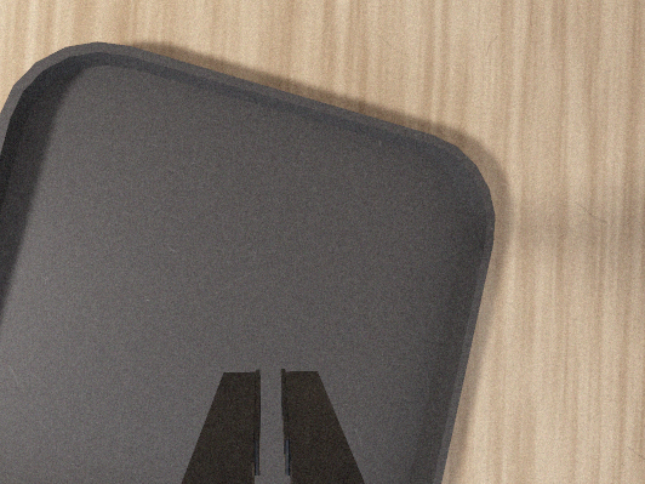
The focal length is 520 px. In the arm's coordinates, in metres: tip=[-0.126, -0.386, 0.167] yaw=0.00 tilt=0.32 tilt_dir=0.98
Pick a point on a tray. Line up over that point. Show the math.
Tray: pixel (193, 278)
Where the gripper would land: (216, 289)
Error right in the image ≈ -0.010 m
Error up in the image ≈ 0.005 m
Image right, in the arm's axes = (cos(yaw), sin(yaw)) = (cos(0.00), sin(0.00)) = (1.000, 0.000)
Image up, in the arm's axes = (-sin(yaw), cos(yaw)) = (0.000, 1.000)
Move = error right × image right + error up × image up = -0.010 × (1.000, 0.000) + 0.005 × (0.000, 1.000) = (-0.010, 0.005) m
New position = tip + move = (-0.126, -0.386) + (-0.010, 0.005) = (-0.136, -0.381) m
Distance to move = √((-0.010)² + 0.005²) = 0.011 m
Lined up to begin with (within 0.02 m)? 0.011 < 0.02, so yes
